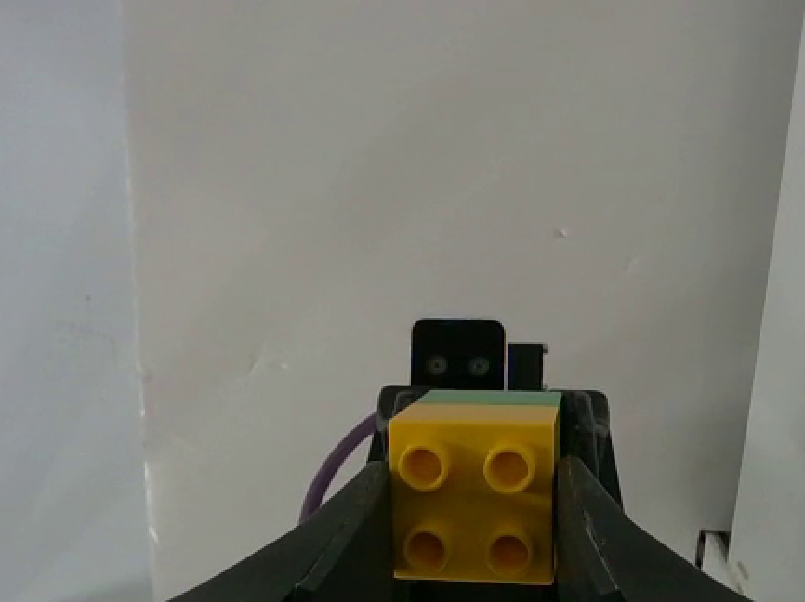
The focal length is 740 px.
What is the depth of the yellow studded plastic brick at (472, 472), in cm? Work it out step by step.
Real span ≈ 3.4 cm
Edges: (469, 580), (474, 404)
Apparent span = √((474 − 469)² + (580 − 404)²) = 176 px
Distance from the camera = focal length × real span / apparent span = 740 × 3.4 / 176 = 14.3 cm
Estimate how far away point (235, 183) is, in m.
0.638
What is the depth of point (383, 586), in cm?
12.4
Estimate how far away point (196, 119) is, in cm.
62.6
